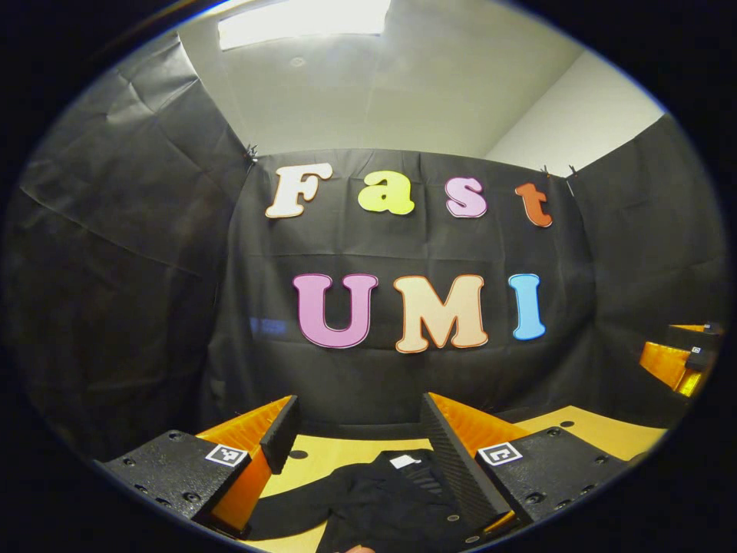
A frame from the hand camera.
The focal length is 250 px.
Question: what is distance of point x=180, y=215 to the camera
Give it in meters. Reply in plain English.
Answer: Relative to the camera, point x=180, y=215 sits at a depth of 0.567 m.

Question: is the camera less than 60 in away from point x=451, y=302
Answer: yep

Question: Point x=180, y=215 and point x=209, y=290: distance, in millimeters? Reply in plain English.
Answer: Measured in 3D, the distance from point x=180, y=215 to point x=209, y=290 is 343 mm.

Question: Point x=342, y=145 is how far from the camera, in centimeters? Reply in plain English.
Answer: From where the picture was taken, point x=342, y=145 is about 242.9 cm away.

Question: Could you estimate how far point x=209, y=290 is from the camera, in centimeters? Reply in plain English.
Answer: The estimated depth of point x=209, y=290 from the camera is 76.9 cm.

